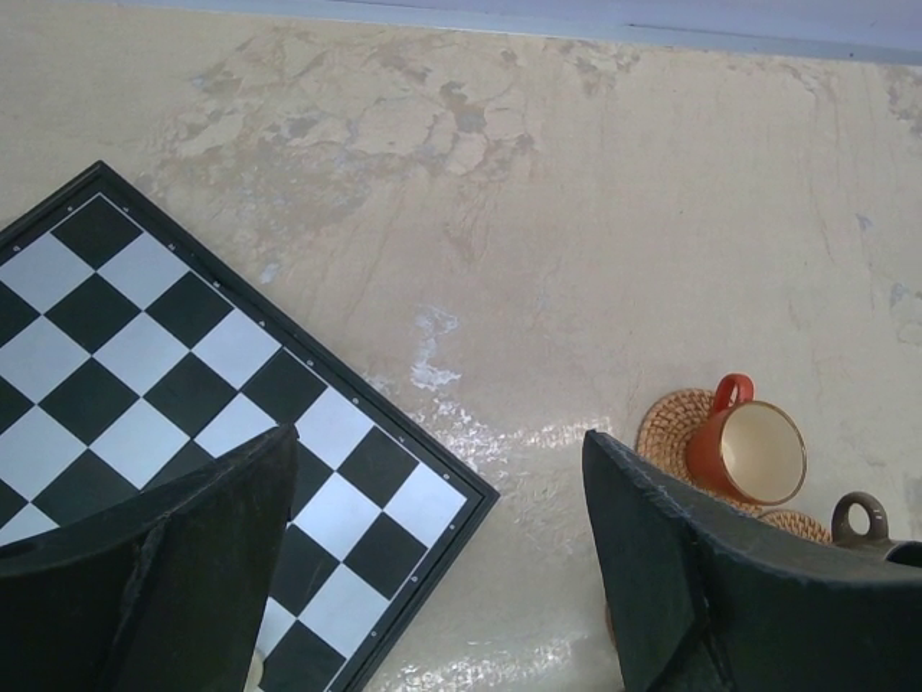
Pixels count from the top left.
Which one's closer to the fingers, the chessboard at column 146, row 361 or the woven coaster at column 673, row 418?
The chessboard
